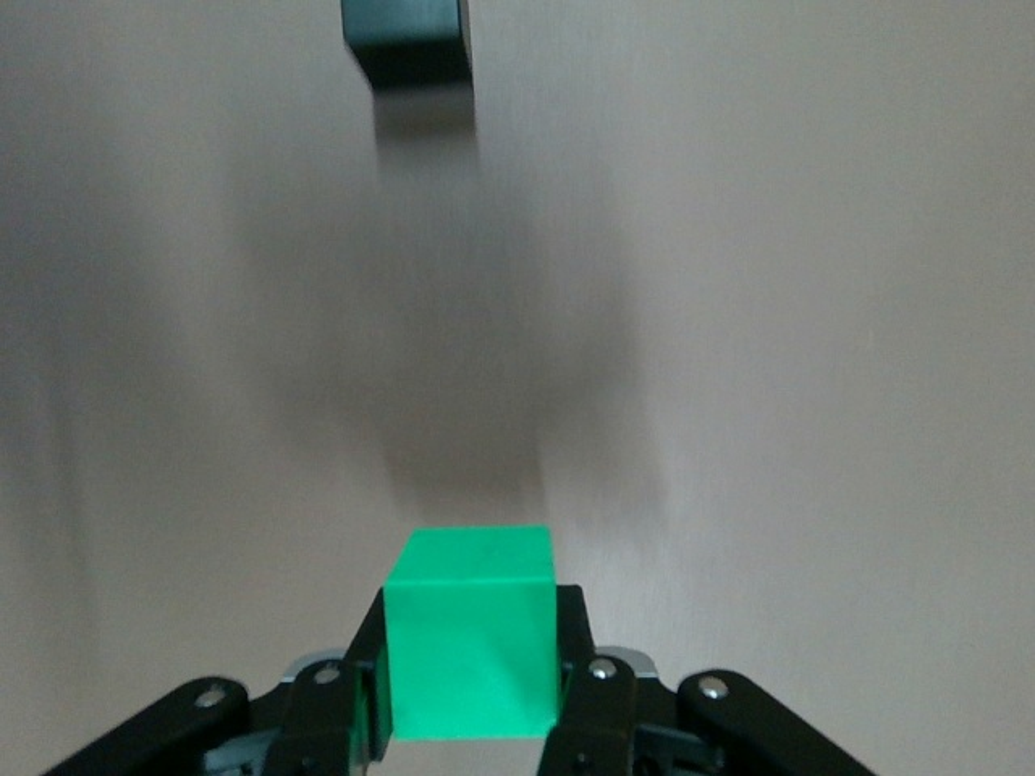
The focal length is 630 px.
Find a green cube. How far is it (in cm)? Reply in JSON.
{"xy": [469, 590], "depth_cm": 12.6}
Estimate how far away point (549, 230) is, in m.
0.208
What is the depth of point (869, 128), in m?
0.203
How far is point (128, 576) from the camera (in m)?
0.216
